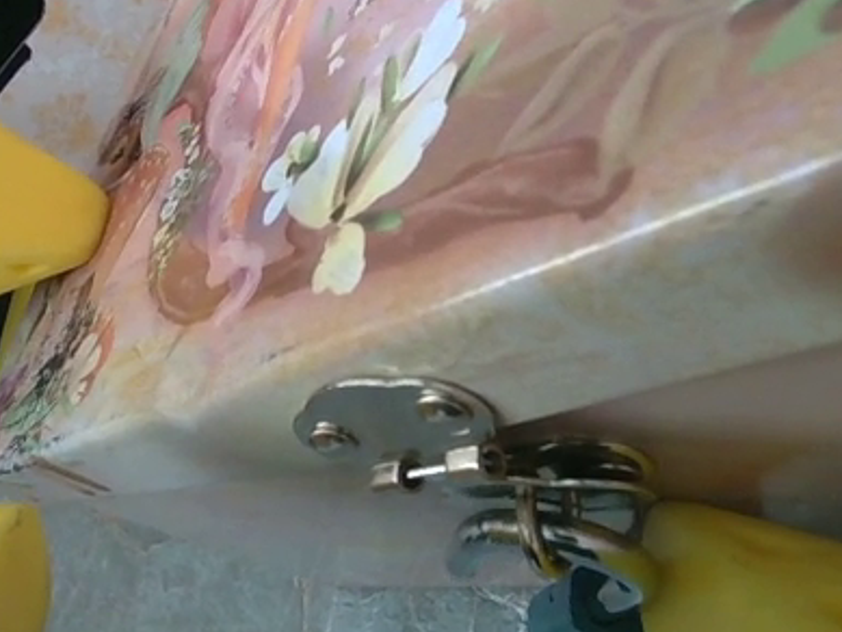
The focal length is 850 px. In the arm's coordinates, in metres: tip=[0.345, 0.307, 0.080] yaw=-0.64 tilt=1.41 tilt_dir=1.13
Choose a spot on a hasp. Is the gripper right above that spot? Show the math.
Hasp: pixel (392, 416)
Where the gripper would land: (557, 630)
Offset right in the image ≈ 0.023 m, after correcting for the viewing angle (in raw pixels, the point is left of the landing spot)
Offset up in the image ≈ -0.003 m
Image right, in the arm's axes = (cos(yaw), sin(yaw)) = (cos(-0.64), sin(-0.64)) = (0.802, -0.597)
Image up, in the arm's axes = (-sin(yaw), cos(yaw)) = (0.597, 0.802)
Move = offset right × image right + offset up × image up = 0.023 × (0.802, -0.597) + (-0.003) × (0.597, 0.802) = (0.017, -0.016) m
Goal = tip + move = (0.345, 0.307) + (0.017, -0.016) = (0.362, 0.291) m
Length of the move = √(0.017² + (-0.016)²) = 0.023 m
Lined up (within 0.02 m)? 0.023 ≥ 0.02, so no
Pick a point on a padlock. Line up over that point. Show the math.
Padlock: pixel (576, 617)
Where the gripper would land: (557, 630)
Offset right in the image ≈ 0.003 m
Offset up in the image ≈ 0.001 m
Image right, in the arm's axes = (cos(yaw), sin(yaw)) = (cos(-0.64), sin(-0.64)) = (0.802, -0.597)
Image up, in the arm's axes = (-sin(yaw), cos(yaw)) = (0.597, 0.802)
Move = offset right × image right + offset up × image up = 0.003 × (0.802, -0.597) + 0.001 × (0.597, 0.802) = (0.003, -0.001) m
Goal = tip + move = (0.345, 0.307) + (0.003, -0.001) = (0.348, 0.306) m
Length of the move = √(0.003² + (-0.001)²) = 0.003 m
Lined up before moving (within 0.02 m)? 0.003 < 0.02, so yes
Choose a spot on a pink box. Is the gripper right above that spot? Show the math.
Pink box: pixel (613, 102)
Where the gripper would land: (557, 630)
Offset right in the image ≈ 0.055 m
Offset up in the image ≈ 0.000 m
Image right, in the arm's axes = (cos(yaw), sin(yaw)) = (cos(-0.64), sin(-0.64)) = (0.802, -0.597)
Image up, in the arm's axes = (-sin(yaw), cos(yaw)) = (0.597, 0.802)
Move = offset right × image right + offset up × image up = 0.055 × (0.802, -0.597) + 0.000 × (0.597, 0.802) = (0.044, -0.033) m
Goal = tip + move = (0.345, 0.307) + (0.044, -0.033) = (0.389, 0.274) m
Length of the move = √(0.044² + (-0.033)²) = 0.055 m
Lined up (within 0.02 m)? 0.055 ≥ 0.02, so no
